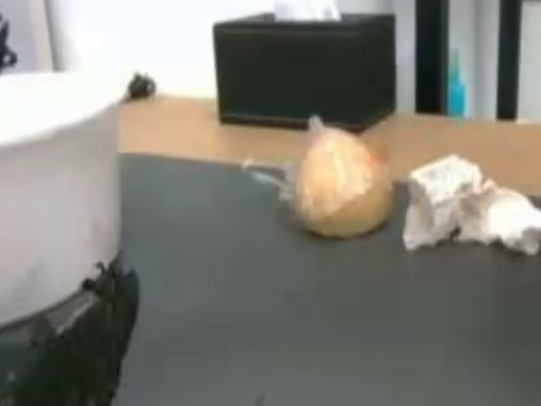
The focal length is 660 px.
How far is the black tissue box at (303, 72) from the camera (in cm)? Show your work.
Real size ≈ 22.5 cm
Opposite edges: (217, 72), (394, 72)
Apparent size = 394 − 217 = 177 px
Distance = focal length × real size ÷ apparent size = 660 × 22.5 ÷ 177 = 83.9 cm
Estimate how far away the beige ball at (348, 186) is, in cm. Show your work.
Real size ≈ 7.5 cm
Opposite edges: (295, 173), (390, 198)
Apparent size = √((390 − 295)² + (198 − 173)²) = 98 px
Distance = focal length × real size ÷ apparent size = 660 × 7.5 ÷ 98 = 50.5 cm
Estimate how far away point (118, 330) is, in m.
0.12
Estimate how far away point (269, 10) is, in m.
0.93
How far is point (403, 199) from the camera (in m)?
0.57
